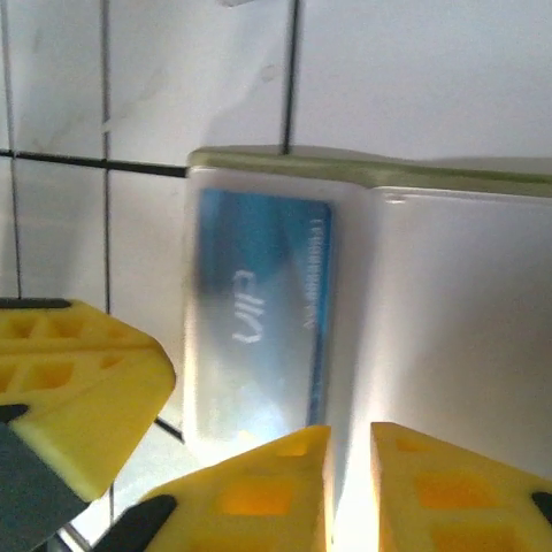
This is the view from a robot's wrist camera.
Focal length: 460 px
range to the blue credit card from gripper tips = 5.0 cm
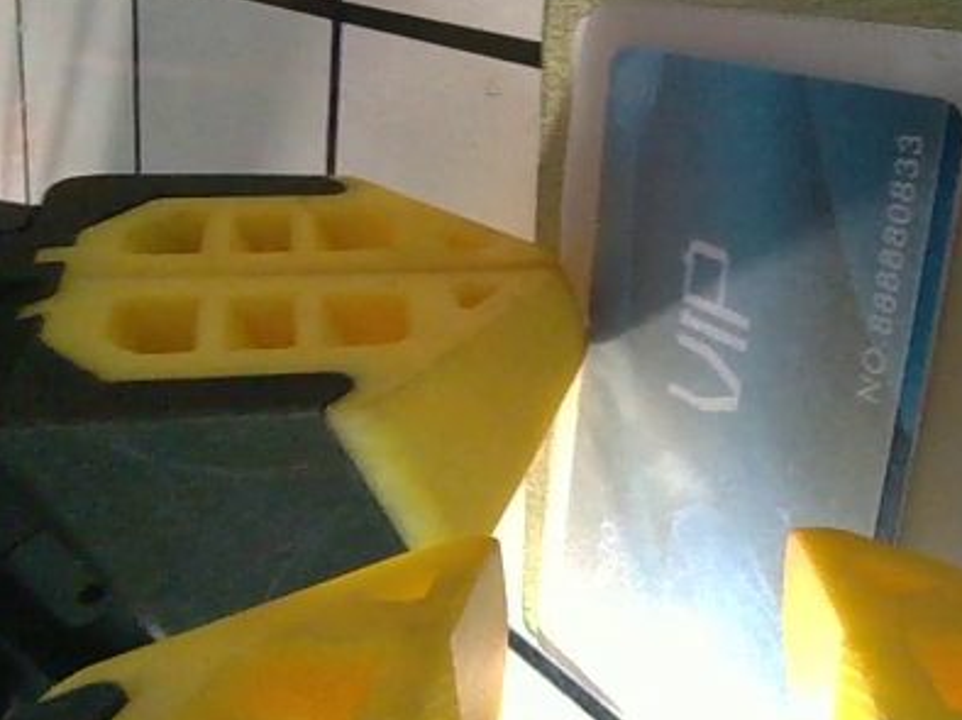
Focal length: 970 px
range to the blue credit card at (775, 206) from gripper tips = 4.1 cm
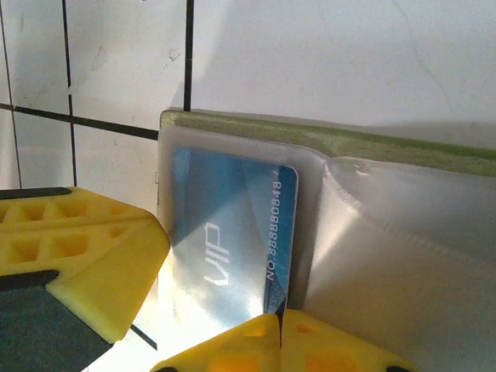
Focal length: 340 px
range to the blue credit card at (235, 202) from gripper tips = 3.9 cm
